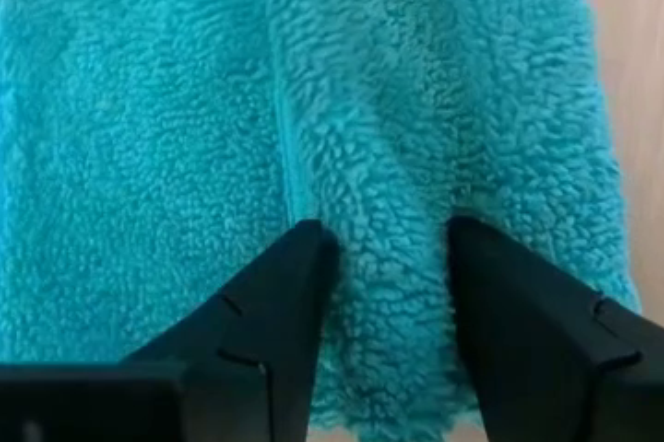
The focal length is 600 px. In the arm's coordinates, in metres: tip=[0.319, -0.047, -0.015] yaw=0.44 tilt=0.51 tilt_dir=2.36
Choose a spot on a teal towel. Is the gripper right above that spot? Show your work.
Teal towel: at (384, 207)
Where the gripper would land: (384, 258)
Error right in the image ≈ 0.001 m
Error up in the image ≈ 0.009 m
Image right, in the arm's axes = (cos(yaw), sin(yaw)) = (cos(0.44), sin(0.44)) = (0.905, 0.426)
Image up, in the arm's axes = (-sin(yaw), cos(yaw)) = (-0.426, 0.905)
Move = error right × image right + error up × image up = 0.001 × (0.905, 0.426) + 0.009 × (-0.426, 0.905) = (-0.003, 0.009) m
New position = tip + move = (0.319, -0.047) + (-0.003, 0.009) = (0.316, -0.038) m
Distance to move = √((-0.003)² + 0.009²) = 0.009 m
Lined up (within 0.02 m)? 0.009 < 0.02, so yes
